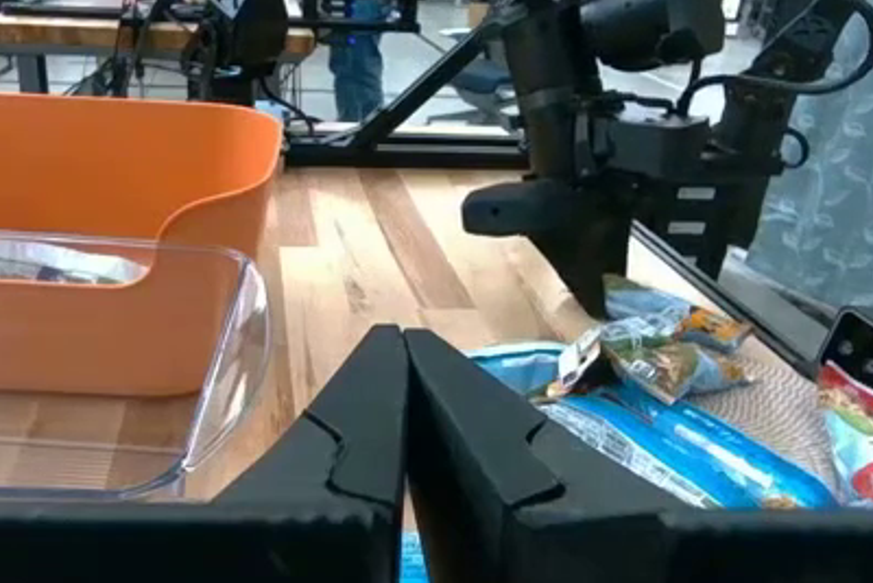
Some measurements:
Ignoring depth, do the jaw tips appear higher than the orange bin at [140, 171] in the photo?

No

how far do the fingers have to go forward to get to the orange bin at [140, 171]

~0.400 metres

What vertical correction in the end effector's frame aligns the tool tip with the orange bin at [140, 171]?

Down 0.070 metres

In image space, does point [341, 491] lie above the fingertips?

No

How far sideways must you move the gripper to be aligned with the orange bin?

Left 0.162 metres

